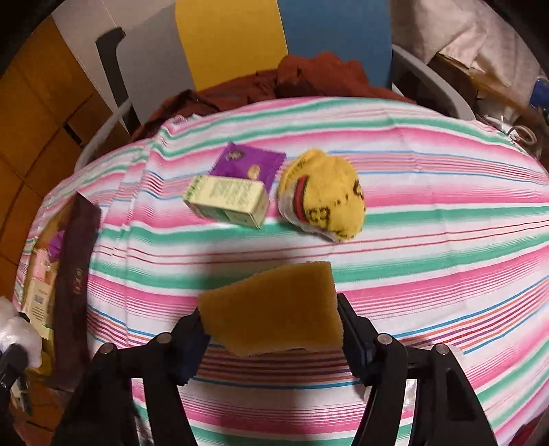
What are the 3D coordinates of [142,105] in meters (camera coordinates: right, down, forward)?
(-0.611, -0.636, 0.698)

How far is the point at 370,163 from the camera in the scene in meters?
0.19

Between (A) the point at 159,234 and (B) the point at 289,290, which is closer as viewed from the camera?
(B) the point at 289,290

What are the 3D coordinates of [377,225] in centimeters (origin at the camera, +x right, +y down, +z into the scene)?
(8.7, -1.3, 16.2)

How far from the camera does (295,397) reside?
118 millimetres

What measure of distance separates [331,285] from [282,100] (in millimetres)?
289

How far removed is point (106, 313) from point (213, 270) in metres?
0.14

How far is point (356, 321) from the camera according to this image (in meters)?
0.09

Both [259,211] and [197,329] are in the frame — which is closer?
[197,329]

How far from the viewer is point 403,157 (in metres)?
0.18

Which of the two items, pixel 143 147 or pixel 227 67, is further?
pixel 227 67

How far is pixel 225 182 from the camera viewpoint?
6.78 inches

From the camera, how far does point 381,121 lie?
0.676 feet

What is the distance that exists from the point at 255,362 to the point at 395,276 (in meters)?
0.12

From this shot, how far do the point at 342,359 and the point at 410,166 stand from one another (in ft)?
0.64

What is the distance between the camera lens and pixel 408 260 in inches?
5.68

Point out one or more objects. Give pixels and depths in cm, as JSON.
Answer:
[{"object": "striped cloth", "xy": [429, 240], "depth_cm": 14.6}, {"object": "purple packet", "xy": [249, 165], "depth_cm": 18.7}, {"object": "yellow sponge", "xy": [275, 312], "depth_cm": 8.4}, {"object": "pale green carton", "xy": [228, 201], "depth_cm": 16.3}, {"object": "rolled yellow sock", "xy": [323, 196], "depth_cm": 12.7}]

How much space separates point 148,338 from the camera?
15.2 centimetres
